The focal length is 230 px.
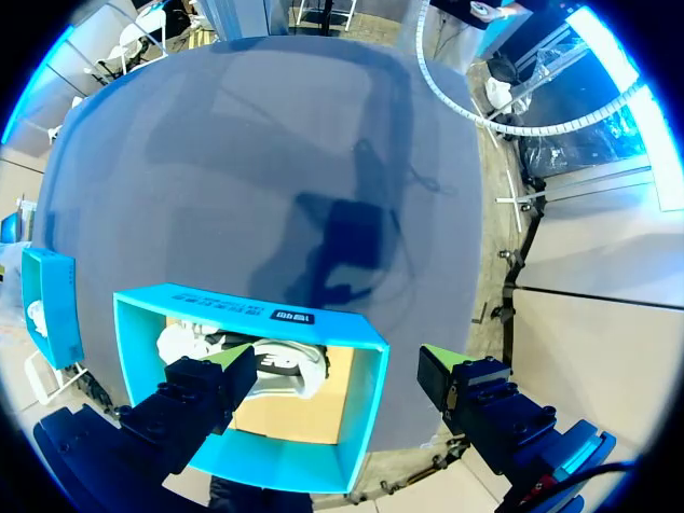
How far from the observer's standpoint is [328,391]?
0.356 meters

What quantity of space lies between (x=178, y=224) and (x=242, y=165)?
0.160m

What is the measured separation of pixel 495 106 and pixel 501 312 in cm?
158.2

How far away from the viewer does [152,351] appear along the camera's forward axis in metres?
0.271

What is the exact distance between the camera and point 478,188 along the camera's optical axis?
40.7cm

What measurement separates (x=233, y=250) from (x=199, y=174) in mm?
166

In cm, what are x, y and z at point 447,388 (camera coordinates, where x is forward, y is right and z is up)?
(7.5, 4.3, -5.4)

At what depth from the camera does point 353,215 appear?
0.373 meters

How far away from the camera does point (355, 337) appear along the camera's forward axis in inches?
9.49

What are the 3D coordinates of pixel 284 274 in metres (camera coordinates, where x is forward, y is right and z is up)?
(0.357, -0.092, -0.028)

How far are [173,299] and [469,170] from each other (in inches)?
22.76

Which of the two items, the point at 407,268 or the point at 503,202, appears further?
the point at 503,202

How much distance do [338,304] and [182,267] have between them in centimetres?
28.5

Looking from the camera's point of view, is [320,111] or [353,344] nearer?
[353,344]

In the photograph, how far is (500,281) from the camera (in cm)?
128.4

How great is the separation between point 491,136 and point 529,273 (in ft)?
3.440

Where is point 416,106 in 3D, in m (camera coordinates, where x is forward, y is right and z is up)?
(0.394, 0.162, 0.325)

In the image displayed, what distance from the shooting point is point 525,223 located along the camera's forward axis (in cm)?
133.6

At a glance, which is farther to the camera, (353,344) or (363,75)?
(363,75)

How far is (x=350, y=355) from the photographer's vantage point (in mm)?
362

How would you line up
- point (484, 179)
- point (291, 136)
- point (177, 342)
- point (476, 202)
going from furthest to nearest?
point (484, 179)
point (476, 202)
point (291, 136)
point (177, 342)

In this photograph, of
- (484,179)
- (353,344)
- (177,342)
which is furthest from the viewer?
(484,179)

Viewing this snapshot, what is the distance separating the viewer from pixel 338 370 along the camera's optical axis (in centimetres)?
35.9
